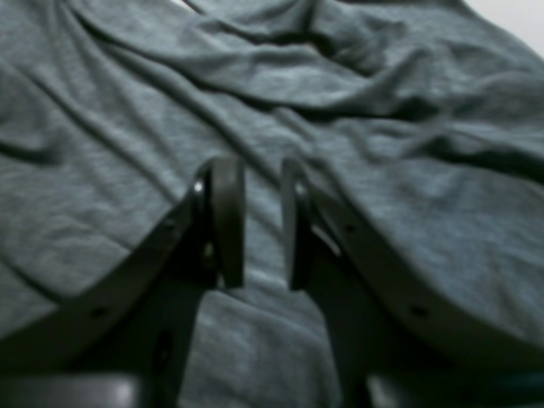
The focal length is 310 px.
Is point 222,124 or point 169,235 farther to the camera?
point 222,124

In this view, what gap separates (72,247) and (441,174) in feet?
0.76

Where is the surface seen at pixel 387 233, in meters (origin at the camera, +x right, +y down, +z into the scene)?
(0.068, 0.017, 0.187)

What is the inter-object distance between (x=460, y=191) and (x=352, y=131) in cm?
8.0

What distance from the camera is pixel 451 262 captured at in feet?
0.60

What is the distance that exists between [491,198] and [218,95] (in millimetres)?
195

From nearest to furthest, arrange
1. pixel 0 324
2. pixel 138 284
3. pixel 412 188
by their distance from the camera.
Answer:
pixel 138 284
pixel 0 324
pixel 412 188

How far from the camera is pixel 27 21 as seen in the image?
23.2 cm

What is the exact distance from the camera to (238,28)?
0.24 meters

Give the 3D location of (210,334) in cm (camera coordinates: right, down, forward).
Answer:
(-3.2, 6.8, 16.1)

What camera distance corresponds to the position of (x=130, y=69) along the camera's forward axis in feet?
0.73

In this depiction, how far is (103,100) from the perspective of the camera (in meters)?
0.21

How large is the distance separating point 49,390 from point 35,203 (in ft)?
0.59

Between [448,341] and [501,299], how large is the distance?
6.74 inches

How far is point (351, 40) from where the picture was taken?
23.7 centimetres

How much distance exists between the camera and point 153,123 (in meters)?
0.21

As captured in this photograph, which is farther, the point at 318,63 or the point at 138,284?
the point at 318,63

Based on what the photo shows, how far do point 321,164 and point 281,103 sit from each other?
0.173ft

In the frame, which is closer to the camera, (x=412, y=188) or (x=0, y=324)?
(x=0, y=324)

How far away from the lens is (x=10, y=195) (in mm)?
178

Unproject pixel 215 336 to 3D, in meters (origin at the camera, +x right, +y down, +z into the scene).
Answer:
(-0.030, 0.069, 0.161)

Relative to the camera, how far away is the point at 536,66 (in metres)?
0.24

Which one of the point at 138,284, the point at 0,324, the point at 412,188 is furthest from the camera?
the point at 412,188
